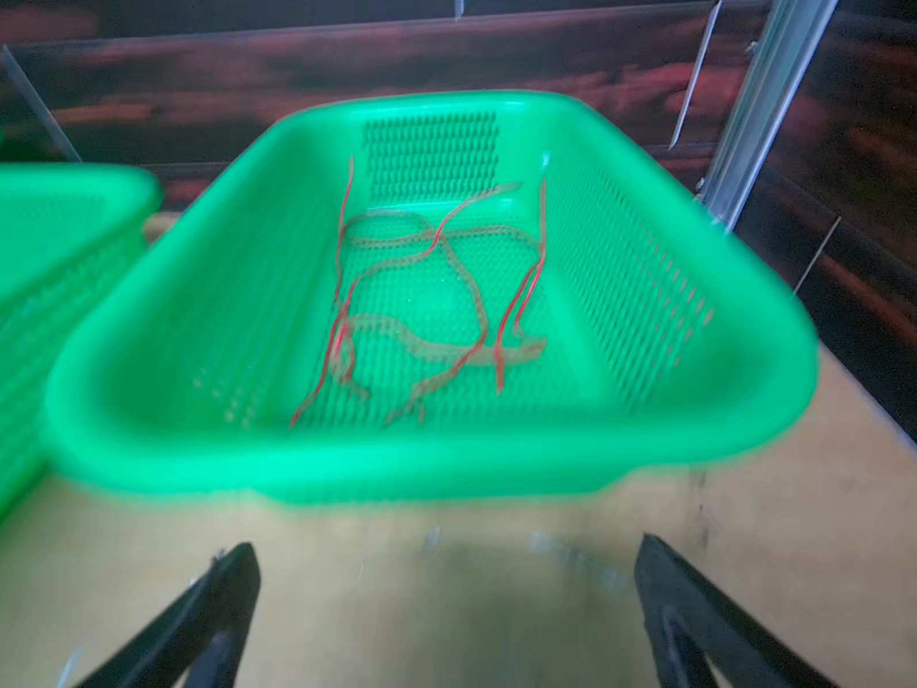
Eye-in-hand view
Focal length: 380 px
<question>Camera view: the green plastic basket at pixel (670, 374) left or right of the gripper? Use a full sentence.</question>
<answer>With respect to the fingers, the green plastic basket at pixel (670, 374) is located on the right.</answer>
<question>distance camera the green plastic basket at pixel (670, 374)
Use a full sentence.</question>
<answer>Seen from the camera, the green plastic basket at pixel (670, 374) lies at a depth of 0.17 m.</answer>
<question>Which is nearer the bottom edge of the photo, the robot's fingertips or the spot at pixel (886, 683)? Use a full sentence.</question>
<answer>The spot at pixel (886, 683) is closer to the bottom edge than the robot's fingertips.</answer>
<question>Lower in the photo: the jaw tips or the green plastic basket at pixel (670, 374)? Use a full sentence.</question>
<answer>The jaw tips are lower in the photo.</answer>
